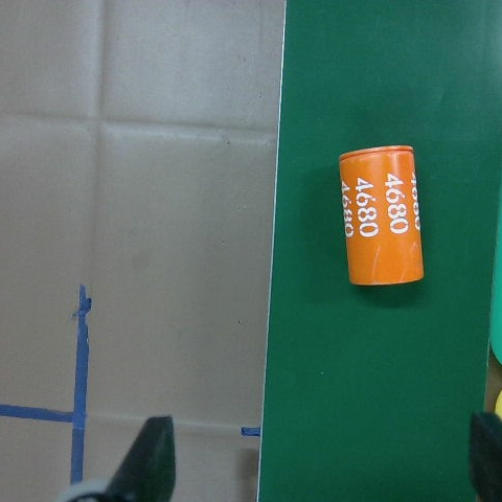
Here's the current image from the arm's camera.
**Please estimate the fingertips' distance from the orange cylinder. Use mm.**
About 164 mm.

